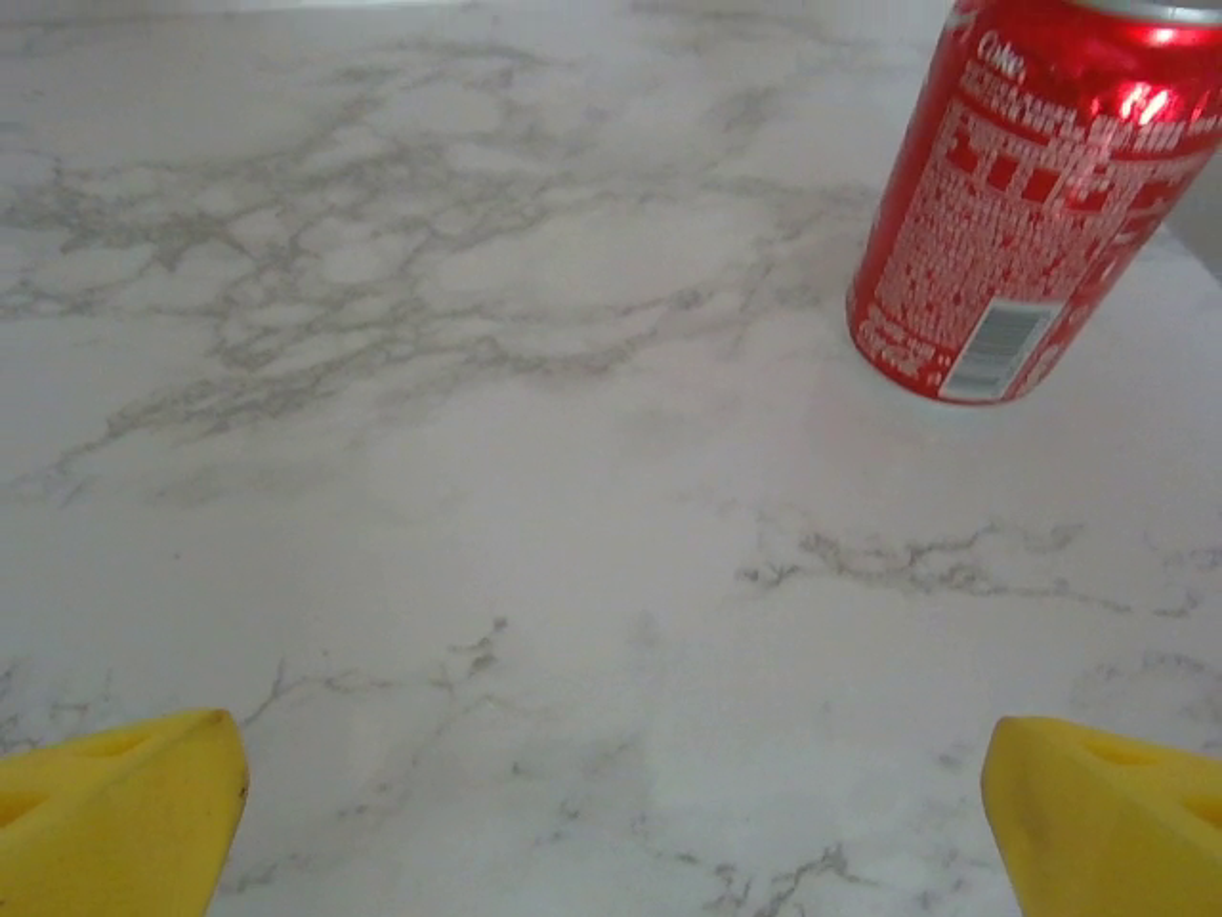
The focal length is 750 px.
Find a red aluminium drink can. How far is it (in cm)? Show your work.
Location: (1024, 190)
Opposite edges: (906, 138), (1154, 228)
Size in pixels = √((1154 - 906)² + (228 - 138)²) = 264 px
Real size ≈ 6.0 cm
Depth = focal length × real size / size in pixels = 750 × 6.0 / 264 = 17.0 cm
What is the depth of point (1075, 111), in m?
0.15
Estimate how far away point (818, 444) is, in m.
0.22
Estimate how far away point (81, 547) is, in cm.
20.0
